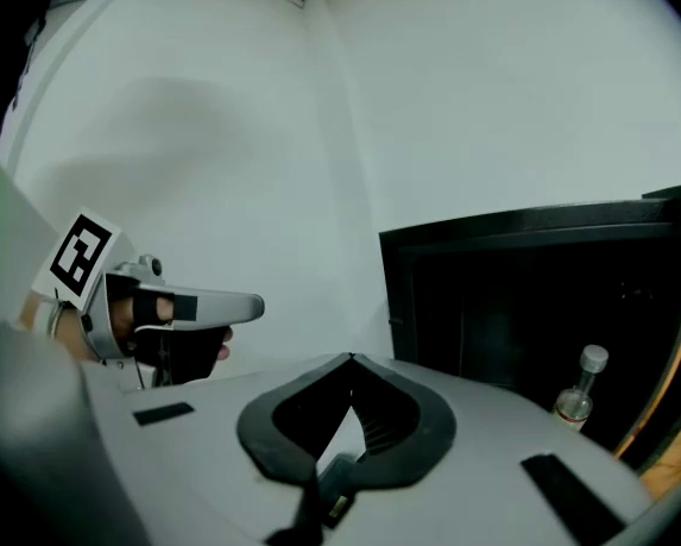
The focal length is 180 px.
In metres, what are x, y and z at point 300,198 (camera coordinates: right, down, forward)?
(-0.127, -0.231, 0.527)

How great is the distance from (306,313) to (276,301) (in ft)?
0.339

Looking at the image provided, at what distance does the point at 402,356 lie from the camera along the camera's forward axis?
0.218 meters

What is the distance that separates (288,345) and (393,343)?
0.359 m

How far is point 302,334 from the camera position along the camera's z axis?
0.519m

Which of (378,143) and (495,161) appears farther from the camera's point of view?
(378,143)

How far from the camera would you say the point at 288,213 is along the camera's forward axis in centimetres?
49.7

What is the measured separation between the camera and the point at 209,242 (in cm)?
35.3

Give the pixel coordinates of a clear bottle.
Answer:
(579, 390)

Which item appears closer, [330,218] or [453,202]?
[453,202]

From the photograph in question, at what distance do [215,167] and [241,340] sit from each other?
1.380 feet

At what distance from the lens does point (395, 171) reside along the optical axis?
48.7 centimetres

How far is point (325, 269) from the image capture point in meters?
0.589

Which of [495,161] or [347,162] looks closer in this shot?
[495,161]

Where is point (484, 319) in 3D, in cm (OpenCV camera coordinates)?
(37.1, 12.4, 37.8)

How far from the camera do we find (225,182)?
369mm

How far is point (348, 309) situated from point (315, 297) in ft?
0.524

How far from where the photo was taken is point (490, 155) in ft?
1.012
